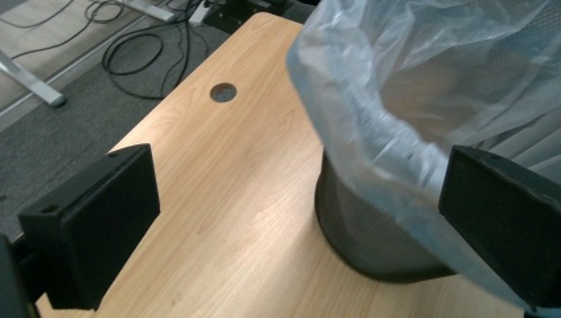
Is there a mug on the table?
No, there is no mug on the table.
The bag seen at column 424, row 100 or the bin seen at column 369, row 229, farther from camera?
the bag
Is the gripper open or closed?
The gripper is open.
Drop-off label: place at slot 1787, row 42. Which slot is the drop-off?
Slot 1787
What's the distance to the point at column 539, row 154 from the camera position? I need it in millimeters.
~245 mm
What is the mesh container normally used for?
Holding rubbish
